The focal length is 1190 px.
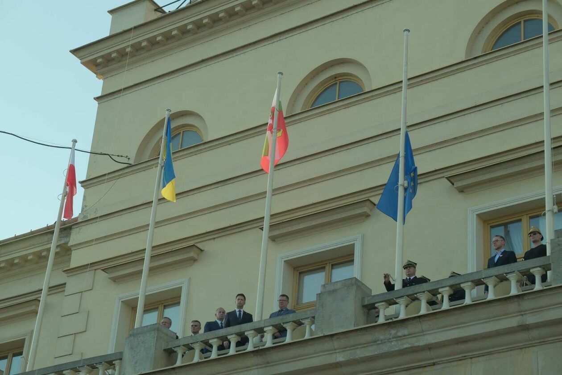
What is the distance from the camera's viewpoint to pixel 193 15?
25.5m

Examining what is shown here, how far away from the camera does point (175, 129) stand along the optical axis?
25.1 m

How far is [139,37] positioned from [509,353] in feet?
45.0

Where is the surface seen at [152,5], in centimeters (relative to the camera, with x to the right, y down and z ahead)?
(-291, -413, 2692)

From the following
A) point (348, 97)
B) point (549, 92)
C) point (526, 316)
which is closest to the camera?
point (526, 316)

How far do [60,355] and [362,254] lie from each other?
6.61 meters

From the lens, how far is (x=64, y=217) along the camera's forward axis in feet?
75.7

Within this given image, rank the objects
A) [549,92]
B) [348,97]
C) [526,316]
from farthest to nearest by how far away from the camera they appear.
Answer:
[348,97] > [549,92] > [526,316]

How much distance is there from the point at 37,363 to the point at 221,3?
27.4 feet

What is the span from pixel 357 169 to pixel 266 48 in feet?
13.7

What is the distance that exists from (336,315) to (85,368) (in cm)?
490

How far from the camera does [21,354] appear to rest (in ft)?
81.4

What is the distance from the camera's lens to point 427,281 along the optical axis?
17.6 metres

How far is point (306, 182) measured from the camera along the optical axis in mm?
21828

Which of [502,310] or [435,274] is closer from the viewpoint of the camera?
[502,310]

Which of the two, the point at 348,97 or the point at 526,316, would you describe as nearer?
the point at 526,316

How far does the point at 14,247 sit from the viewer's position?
25734mm

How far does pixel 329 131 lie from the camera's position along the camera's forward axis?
2222cm

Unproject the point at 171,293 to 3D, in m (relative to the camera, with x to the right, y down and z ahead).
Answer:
(-2.10, 2.02, 22.70)

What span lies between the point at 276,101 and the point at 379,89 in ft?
6.70

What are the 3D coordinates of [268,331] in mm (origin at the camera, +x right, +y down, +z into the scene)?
(-177, 2072, 17125)

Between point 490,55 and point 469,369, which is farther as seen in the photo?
point 490,55

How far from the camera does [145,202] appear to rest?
78.8 feet
